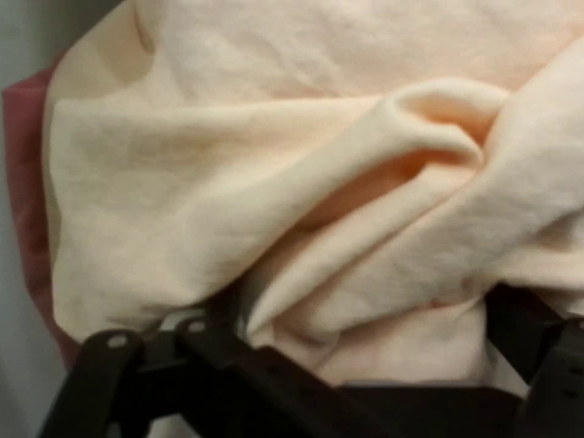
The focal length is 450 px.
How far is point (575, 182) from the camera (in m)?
0.101
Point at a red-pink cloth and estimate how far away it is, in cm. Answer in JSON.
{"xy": [25, 93], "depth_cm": 16.4}
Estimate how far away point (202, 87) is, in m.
0.120
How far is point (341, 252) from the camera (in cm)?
11.1
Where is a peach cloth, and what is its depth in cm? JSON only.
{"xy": [374, 156], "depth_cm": 10.3}
